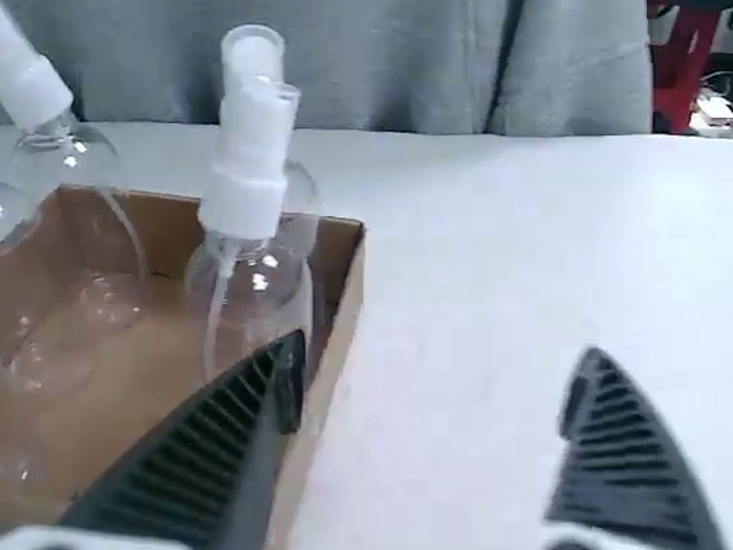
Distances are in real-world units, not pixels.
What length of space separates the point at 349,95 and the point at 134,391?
24.2 centimetres

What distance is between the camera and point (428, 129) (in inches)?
17.04

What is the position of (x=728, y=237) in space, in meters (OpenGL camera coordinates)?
(0.212, 0.022, -0.368)

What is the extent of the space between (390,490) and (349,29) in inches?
10.77

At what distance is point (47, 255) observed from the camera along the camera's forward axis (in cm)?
28.3

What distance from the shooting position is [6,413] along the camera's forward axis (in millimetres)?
263

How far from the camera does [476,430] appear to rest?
26.5 cm

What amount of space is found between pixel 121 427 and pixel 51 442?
0.027 meters

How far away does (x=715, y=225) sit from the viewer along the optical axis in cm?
37.7

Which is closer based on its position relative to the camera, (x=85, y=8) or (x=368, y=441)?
(x=368, y=441)

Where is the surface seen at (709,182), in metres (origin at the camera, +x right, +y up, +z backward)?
(0.224, 0.060, -0.412)

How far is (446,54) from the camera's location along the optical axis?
38.8cm

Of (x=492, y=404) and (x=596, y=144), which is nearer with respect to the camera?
(x=492, y=404)

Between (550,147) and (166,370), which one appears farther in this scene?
(550,147)

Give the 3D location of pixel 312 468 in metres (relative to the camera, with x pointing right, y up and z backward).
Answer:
(-0.022, -0.078, -0.248)

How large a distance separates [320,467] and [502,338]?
0.369 ft

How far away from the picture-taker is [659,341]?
0.307 metres

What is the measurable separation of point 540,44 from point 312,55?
142 millimetres

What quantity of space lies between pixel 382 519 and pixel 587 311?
158mm

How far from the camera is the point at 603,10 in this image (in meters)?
0.377

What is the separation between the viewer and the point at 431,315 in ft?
1.036
